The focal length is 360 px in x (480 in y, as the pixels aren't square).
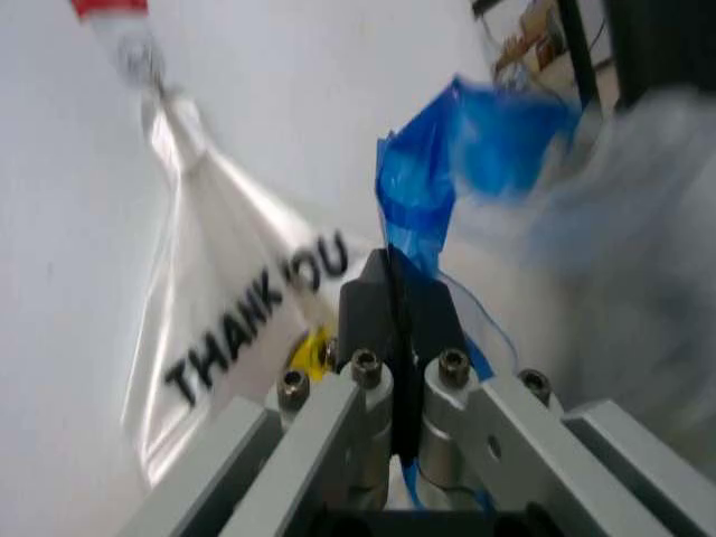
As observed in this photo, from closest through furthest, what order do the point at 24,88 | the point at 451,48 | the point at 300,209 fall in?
the point at 24,88, the point at 300,209, the point at 451,48

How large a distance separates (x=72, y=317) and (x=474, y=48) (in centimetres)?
61.8

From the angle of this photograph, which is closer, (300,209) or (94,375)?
(94,375)

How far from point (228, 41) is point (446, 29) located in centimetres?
35.6

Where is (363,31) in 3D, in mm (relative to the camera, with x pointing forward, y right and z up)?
(479, 9, 237)

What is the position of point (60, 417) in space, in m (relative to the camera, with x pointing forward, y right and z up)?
(0.288, -0.236, -0.088)

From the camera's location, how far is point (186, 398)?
0.314 meters

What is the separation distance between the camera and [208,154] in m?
0.349

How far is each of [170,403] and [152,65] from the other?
23.1 cm

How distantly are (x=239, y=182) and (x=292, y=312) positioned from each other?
116 mm

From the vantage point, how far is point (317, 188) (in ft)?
1.406

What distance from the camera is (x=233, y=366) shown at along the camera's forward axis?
33.6 cm

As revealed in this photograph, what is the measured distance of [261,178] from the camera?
15.33 inches

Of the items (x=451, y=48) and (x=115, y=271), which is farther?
(x=451, y=48)

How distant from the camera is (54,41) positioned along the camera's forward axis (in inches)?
11.69

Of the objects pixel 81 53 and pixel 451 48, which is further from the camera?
pixel 451 48

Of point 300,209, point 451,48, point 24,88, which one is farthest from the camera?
point 451,48

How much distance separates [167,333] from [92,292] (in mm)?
65

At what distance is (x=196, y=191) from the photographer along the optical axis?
0.342m

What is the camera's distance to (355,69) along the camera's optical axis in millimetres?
469

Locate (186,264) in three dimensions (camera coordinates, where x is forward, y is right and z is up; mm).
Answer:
(330, -155, 4)

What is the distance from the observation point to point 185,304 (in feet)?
1.064

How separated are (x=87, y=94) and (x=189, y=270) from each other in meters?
0.139
